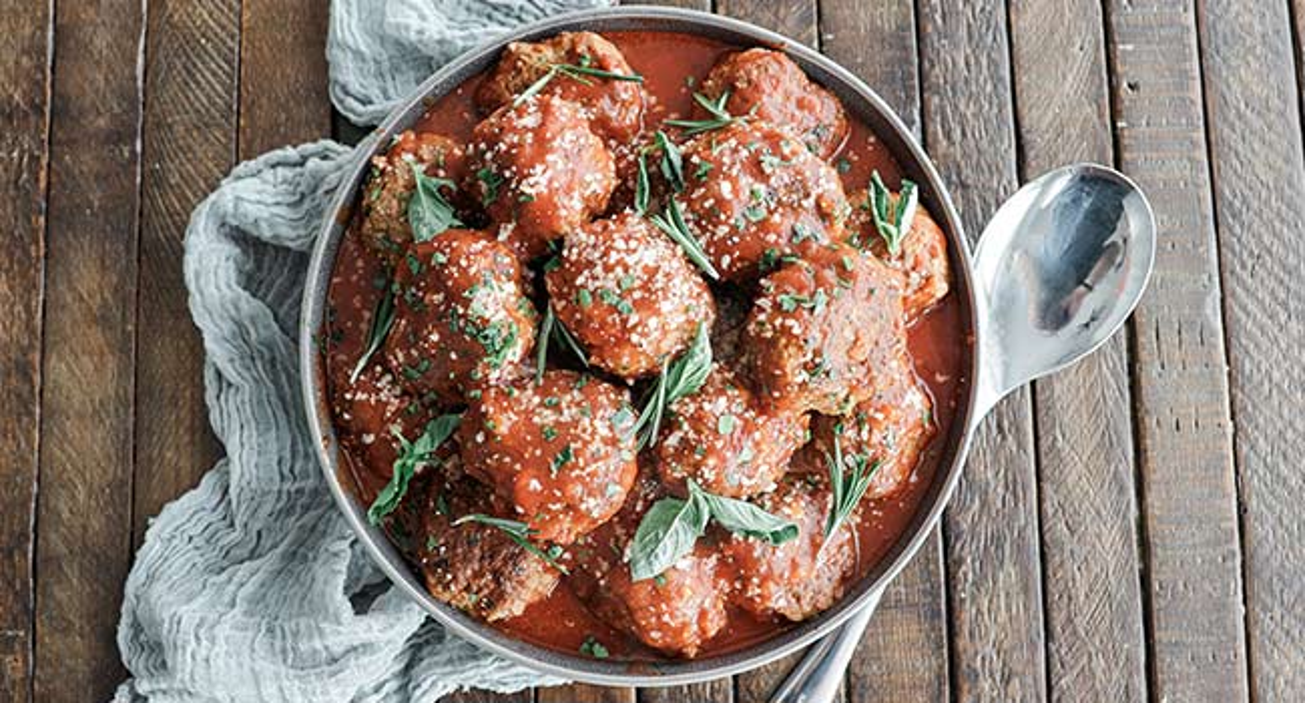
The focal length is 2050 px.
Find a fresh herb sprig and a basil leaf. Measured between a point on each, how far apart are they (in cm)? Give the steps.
Fresh herb sprig: at (691, 525), depth ≈ 62.6 cm
Basil leaf: at (675, 386), depth ≈ 61.4 cm
Difference in the image plane ≈ 4.3 cm
Depth difference = 62.6 - 61.4 = 1.2 cm
Total distance = √(difference in the image plane² + depth difference²) = √(4.3² + 1.2²) = 4.5 cm
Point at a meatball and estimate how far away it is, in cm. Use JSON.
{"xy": [553, 450], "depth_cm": 60.7}
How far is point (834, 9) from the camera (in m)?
0.779
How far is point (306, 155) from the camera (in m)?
0.745
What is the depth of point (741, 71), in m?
0.658
